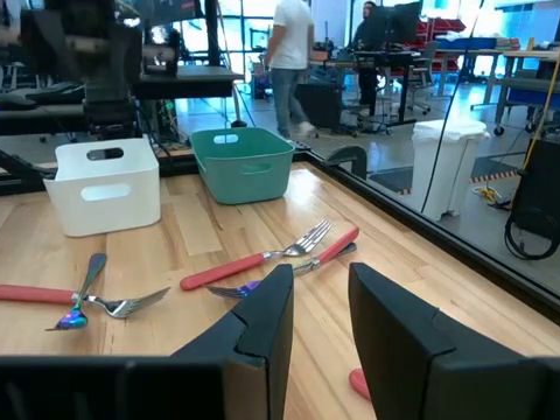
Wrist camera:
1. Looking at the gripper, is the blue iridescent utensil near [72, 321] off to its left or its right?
left
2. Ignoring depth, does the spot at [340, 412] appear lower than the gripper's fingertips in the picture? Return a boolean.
True
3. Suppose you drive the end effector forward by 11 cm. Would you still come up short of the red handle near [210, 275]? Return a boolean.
True
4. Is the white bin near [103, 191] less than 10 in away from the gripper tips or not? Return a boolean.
False
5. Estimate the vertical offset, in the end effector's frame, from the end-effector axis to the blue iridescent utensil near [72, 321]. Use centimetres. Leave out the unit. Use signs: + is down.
14.5
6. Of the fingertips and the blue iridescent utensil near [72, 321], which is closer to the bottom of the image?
The blue iridescent utensil near [72, 321]
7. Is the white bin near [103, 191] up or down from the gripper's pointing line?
down
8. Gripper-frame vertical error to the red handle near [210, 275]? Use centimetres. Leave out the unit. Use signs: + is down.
14.9
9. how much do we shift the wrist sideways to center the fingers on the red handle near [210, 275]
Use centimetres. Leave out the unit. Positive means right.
-9.5
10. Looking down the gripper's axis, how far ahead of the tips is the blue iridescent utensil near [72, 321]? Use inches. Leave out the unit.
6.8
